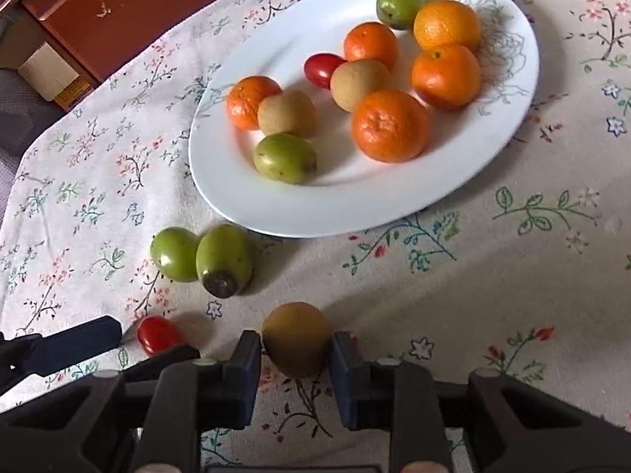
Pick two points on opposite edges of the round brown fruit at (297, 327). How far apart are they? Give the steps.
True span ≈ 2.5 cm
Edge pixels: (285, 374), (305, 302)
Apparent span = √((305 - 285)² + (374 - 302)²) = 75 px
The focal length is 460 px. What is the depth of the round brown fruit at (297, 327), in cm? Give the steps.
Depth = focal length · true span / apparent span = 460 · 2.5 / 75 = 15.3 cm
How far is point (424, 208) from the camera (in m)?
0.186
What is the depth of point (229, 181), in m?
0.237
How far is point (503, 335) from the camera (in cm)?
14.4
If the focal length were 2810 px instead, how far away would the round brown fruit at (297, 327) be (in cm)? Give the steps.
Depth = focal length · true span / apparent span = 2810 · 2.5 / 75 = 93.7 cm
